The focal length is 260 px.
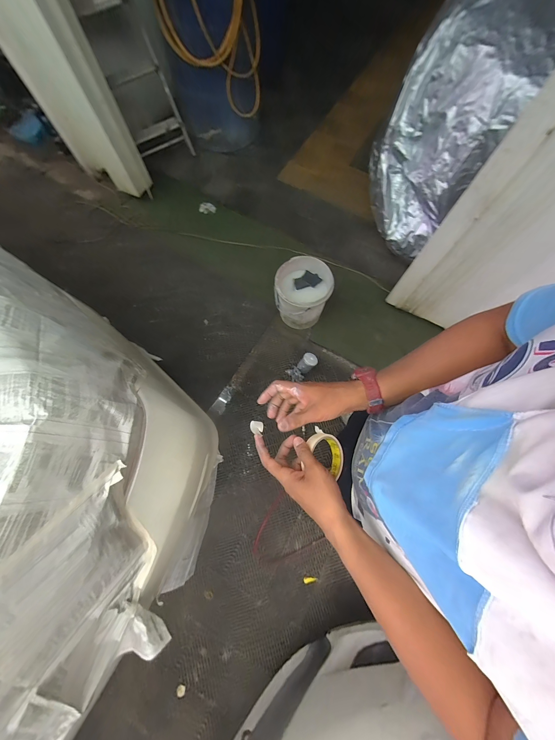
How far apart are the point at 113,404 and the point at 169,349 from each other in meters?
1.11

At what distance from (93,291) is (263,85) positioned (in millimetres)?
1759

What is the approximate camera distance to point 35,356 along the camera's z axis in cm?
46.6

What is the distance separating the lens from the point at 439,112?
1.01m

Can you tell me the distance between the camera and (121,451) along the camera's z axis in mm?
520

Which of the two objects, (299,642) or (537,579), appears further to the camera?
(299,642)

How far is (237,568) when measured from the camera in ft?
4.05

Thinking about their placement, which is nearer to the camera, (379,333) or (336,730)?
(336,730)

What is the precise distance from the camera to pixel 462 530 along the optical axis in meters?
0.19

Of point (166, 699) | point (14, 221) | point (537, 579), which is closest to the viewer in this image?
point (537, 579)

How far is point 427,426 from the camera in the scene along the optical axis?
26.5 centimetres

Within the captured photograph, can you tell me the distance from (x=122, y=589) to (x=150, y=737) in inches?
40.76

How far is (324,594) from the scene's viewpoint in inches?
47.11

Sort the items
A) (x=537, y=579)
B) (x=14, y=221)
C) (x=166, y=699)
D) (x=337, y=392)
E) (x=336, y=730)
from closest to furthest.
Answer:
(x=537, y=579) → (x=337, y=392) → (x=336, y=730) → (x=166, y=699) → (x=14, y=221)

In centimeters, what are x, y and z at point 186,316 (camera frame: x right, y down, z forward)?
(-55.2, -32.5, 159.8)

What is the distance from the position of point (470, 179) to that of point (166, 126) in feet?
5.99

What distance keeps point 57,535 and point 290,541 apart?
1.11m

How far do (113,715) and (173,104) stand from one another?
3.08 meters

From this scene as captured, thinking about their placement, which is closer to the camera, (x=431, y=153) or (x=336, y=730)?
(x=336, y=730)

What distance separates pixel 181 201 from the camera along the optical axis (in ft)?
5.72

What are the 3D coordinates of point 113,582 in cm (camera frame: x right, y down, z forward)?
(-37.1, 47.9, 59.3)

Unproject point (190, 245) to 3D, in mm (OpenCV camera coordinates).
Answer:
(-570, -814, 1721)

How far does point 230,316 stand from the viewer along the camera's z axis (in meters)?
1.59
